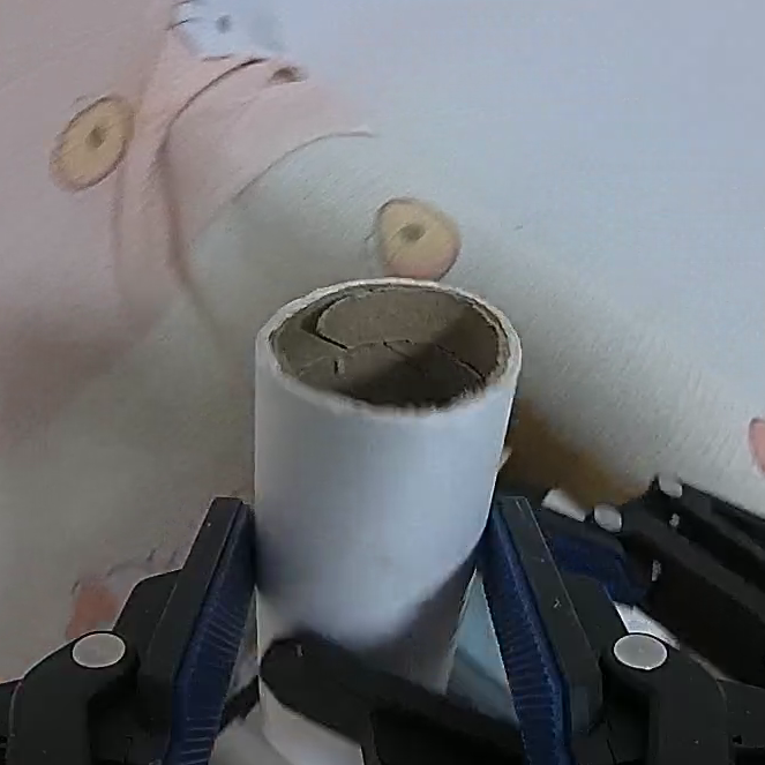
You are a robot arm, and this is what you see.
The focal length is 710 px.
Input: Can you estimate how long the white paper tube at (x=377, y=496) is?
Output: 6.0 centimeters
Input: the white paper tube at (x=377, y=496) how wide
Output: 3.8 centimeters
